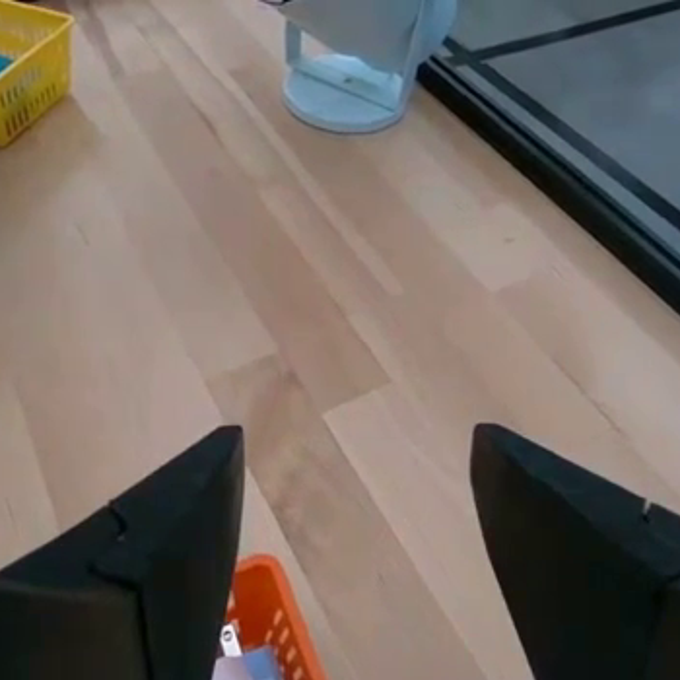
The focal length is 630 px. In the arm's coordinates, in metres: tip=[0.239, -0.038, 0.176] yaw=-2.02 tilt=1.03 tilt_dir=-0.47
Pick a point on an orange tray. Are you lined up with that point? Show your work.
Orange tray: at (263, 612)
Where the gripper would land if it went straight down: (326, 647)
Offset right in the picture ≈ -0.022 m
Offset up in the picture ≈ 0.016 m
Picture right, in the arm's axes = (cos(yaw), sin(yaw)) = (cos(-2.02), sin(-2.02)) = (-0.434, -0.901)
Picture up, in the arm's axes = (-sin(yaw), cos(yaw)) = (0.901, -0.434)
Move = offset right × picture right + offset up × picture up = -0.022 × (-0.434, -0.901) + 0.016 × (0.901, -0.434) = (0.024, 0.013) m
New position = tip + move = (0.239, -0.038) + (0.024, 0.013) = (0.263, -0.025) m
Length of the move = √(0.024² + 0.013²) = 0.027 m
Lined up (within 0.02 m)? 0.027 ≥ 0.02, so no
